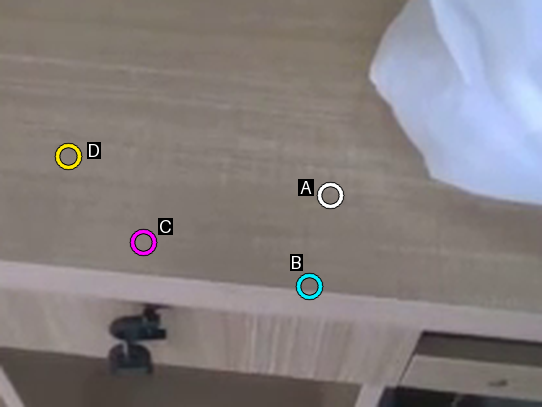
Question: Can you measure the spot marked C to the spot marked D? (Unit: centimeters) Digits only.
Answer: 6.4

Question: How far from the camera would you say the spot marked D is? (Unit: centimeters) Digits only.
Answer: 43.2

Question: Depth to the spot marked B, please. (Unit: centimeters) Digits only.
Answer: 40.0

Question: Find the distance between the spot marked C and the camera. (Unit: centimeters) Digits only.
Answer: 40.8

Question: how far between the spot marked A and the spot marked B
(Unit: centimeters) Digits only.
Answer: 5.3

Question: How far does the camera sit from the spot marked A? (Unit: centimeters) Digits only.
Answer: 43.0

